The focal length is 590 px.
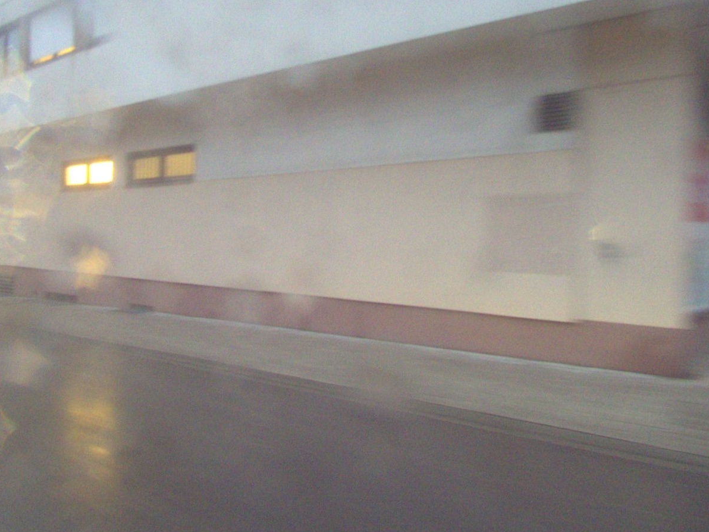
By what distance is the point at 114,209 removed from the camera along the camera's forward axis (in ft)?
39.0

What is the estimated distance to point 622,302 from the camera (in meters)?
6.67

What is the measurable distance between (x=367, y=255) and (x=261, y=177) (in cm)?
236

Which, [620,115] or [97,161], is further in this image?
[97,161]

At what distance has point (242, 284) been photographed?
9.80m

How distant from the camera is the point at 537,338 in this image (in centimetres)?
715

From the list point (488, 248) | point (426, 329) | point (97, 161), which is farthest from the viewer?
point (97, 161)

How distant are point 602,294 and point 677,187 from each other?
4.21 feet

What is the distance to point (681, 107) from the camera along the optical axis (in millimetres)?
6304

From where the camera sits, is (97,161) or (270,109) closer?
(270,109)

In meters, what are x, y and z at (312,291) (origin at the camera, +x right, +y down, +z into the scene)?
(-0.65, 0.37, 8.99)

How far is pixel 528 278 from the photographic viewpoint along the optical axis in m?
7.20

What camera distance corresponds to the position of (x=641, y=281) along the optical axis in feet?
21.6

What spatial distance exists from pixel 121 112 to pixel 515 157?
7747mm

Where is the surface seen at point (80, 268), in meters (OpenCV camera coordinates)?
(-6.14, 0.05, 12.68)

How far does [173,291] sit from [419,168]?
214 inches

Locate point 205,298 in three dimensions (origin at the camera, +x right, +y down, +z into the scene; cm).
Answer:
(-266, 56, 1037)

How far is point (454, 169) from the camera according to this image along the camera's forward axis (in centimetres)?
766

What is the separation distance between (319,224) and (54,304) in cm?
763

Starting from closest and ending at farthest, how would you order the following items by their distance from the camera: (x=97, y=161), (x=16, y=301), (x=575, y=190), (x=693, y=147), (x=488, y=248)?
(x=693, y=147) → (x=575, y=190) → (x=488, y=248) → (x=97, y=161) → (x=16, y=301)

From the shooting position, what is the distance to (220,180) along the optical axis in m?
10.1

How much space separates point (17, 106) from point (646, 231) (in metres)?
12.7

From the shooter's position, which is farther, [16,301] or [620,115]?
[16,301]
